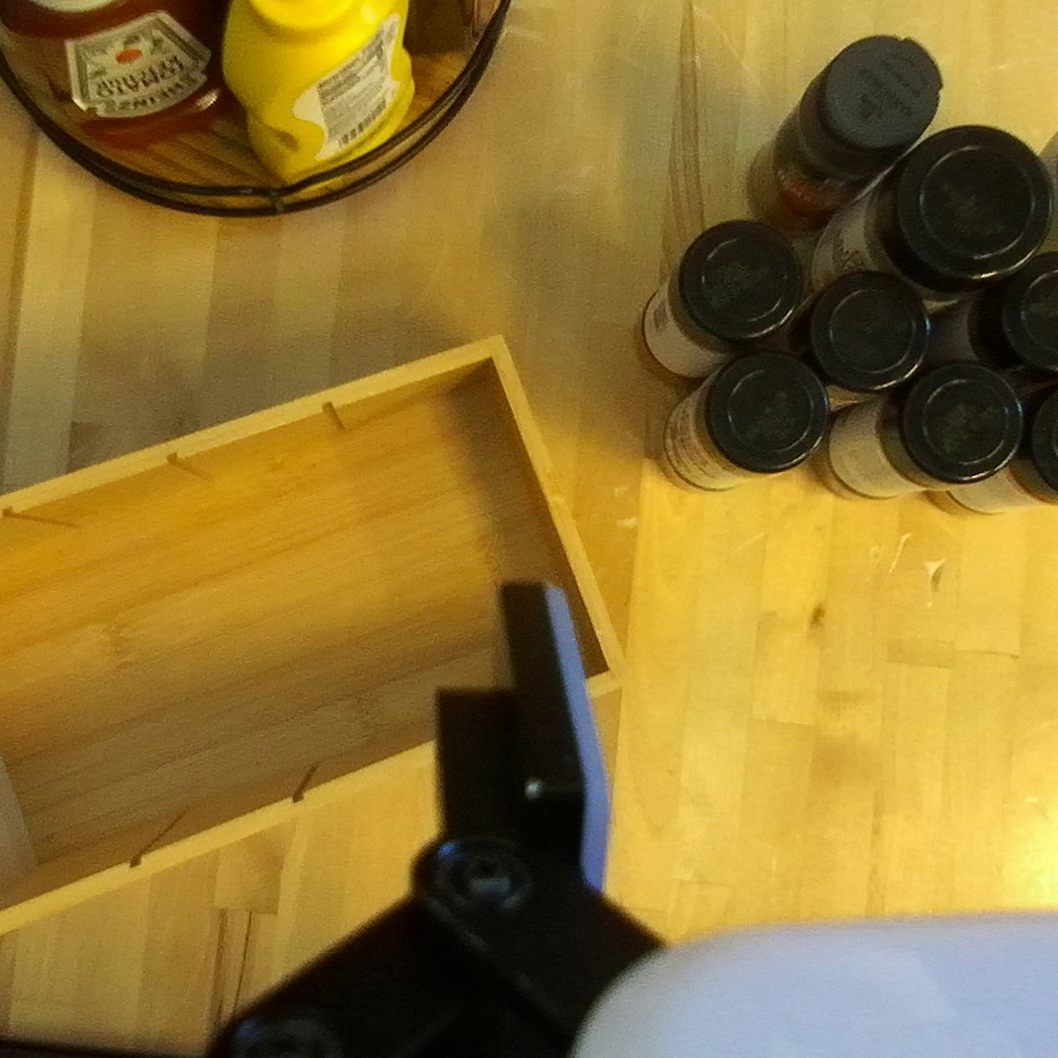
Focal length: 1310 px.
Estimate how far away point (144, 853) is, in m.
0.47
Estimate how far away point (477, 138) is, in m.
0.58
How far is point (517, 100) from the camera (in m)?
0.58
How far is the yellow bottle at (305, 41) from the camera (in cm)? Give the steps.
Physical span ≈ 6.6 cm
Edge pixels: (222, 46), (402, 36)
Apparent span = √((402 - 222)² + (46 - 36)²) = 180 px
Depth = focal length × physical span / apparent span = 1310 × 6.6 / 180 = 48.0 cm
